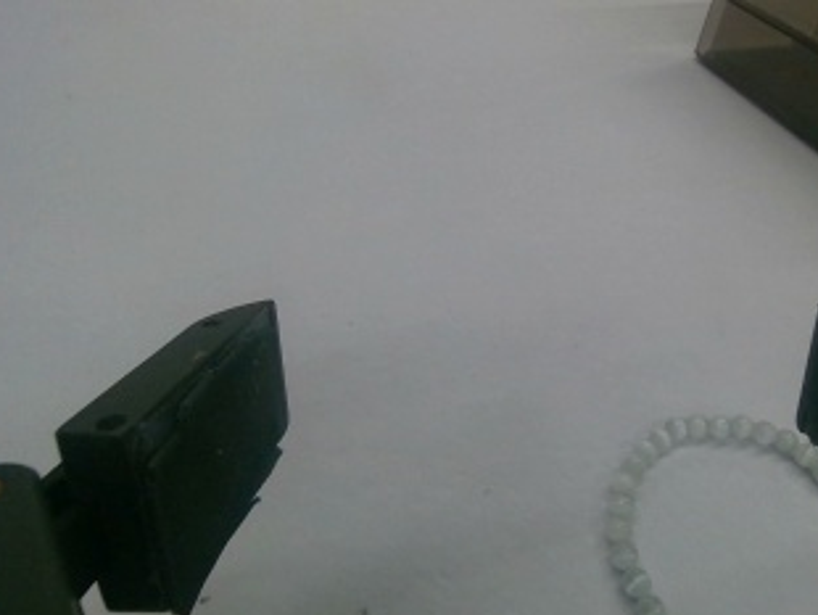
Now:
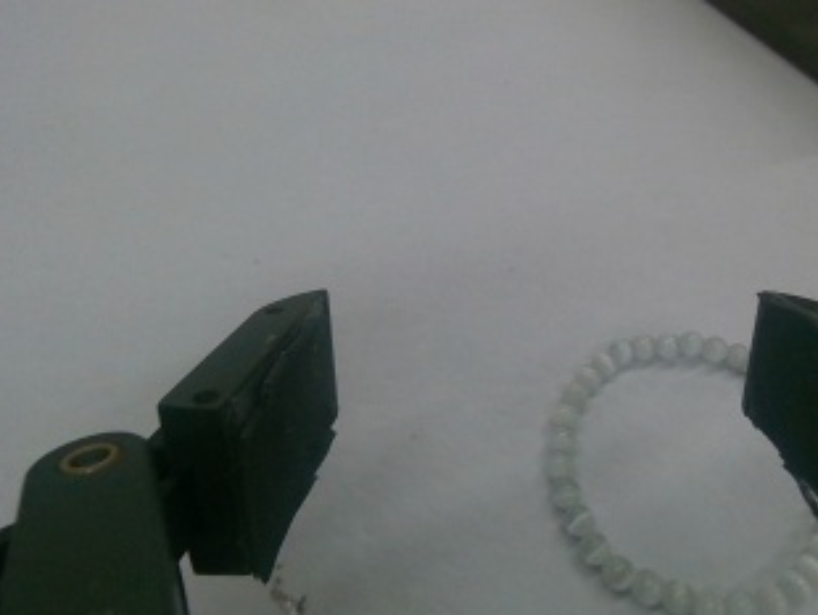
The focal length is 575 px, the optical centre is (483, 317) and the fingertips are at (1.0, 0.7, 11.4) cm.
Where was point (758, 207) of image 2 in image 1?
[807, 302]
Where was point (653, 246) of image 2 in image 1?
[706, 333]
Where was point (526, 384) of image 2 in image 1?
[588, 451]
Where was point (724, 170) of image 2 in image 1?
[774, 265]
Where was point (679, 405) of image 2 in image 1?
[730, 482]
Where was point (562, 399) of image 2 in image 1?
[621, 468]
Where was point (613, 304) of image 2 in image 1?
[669, 384]
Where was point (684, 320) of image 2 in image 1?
[736, 404]
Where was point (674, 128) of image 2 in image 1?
[727, 223]
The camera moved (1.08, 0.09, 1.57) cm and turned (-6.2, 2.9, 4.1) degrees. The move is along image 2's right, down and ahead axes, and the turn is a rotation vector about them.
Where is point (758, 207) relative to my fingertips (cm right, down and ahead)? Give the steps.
In image 1: (807, 302)
Lens distortion: small
Corrected for the turn = (807, 302) rotated by (6.2, -2.9, -4.1) degrees = (769, 219)
Shift in y = 219 - 207 = 12 px
Pixels from centre = 219 - 317 = -98 px
Depth = (focal length * move down - pixels from centre * move ahead) / shift = (575 * 0.09 - (-98) * 1.57) / 12 = (51.75 - (-153.86)) / 12 = 205.61 / 12 = 17.1 cm
Right of the camera = (x - centre x) * depth / focal length = (758 - 483) * 17.1 / 575 = 8.2 cm
Down from the camera = (y - centre y) * depth / focal length = (207 - 317) * 17.1 / 575 = -3.3 cm
Offset = (right, down, depth) - fingertips = (8.2, -3.3, 17.1) - (1.0, 0.7, 11.4) = (7.2, -4.0, 5.7) cm
Between the fingers? no
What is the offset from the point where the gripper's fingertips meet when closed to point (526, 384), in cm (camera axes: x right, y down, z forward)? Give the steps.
In image 1: (588, 451)
Lens distortion: small
Corrected for the turn = (588, 451) rotated by (6.2, -2.9, -4.1) degrees = (563, 379)
Shift in x = 563 - 526 = 37 px
Pixels from centre = 563 - 483 = 80 px
Depth = (focal length * move right - pixels from centre * move ahead) / shift = (575 * 1.08 - 80 * 1.57) / 37 = (621 - 125.6) / 37 = 495.4 / 37 = 13.4 cm
Right of the camera = (x - centre x) * depth / focal length = (526 - 483) * 13.4 / 575 = 1.0 cm
Down from the camera = (y - centre y) * depth / focal length = (384 - 317) * 13.4 / 575 = 1.6 cm
Offset = (right, down, depth) - fingertips = (1.0, 1.6, 13.4) - (1.0, 0.7, 11.4) = (0.0, 0.9, 2.0) cm
Between the fingers? no
